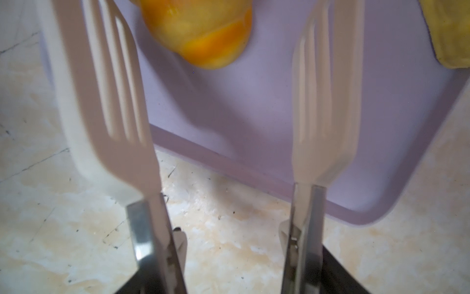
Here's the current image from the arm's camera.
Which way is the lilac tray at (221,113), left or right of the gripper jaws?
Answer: left
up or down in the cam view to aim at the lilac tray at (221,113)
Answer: up
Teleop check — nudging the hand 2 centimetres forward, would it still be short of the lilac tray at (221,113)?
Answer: yes
